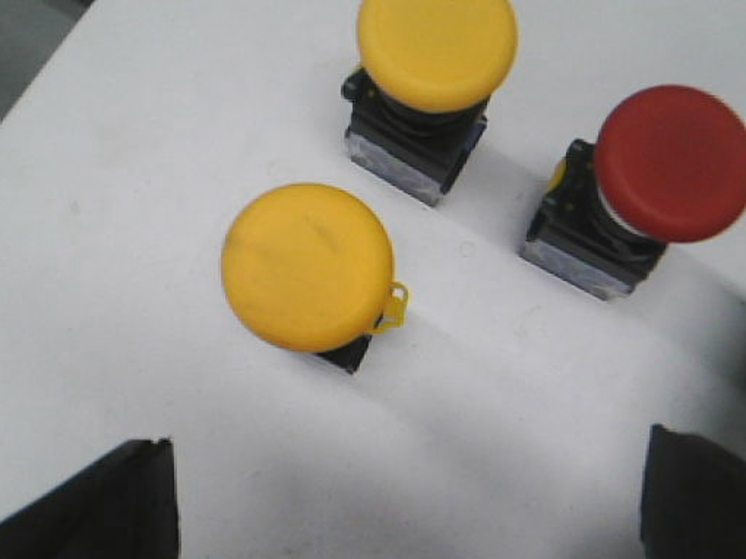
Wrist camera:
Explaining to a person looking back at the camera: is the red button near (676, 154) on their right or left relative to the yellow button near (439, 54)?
Left.

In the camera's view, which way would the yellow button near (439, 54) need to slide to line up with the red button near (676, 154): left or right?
Right.

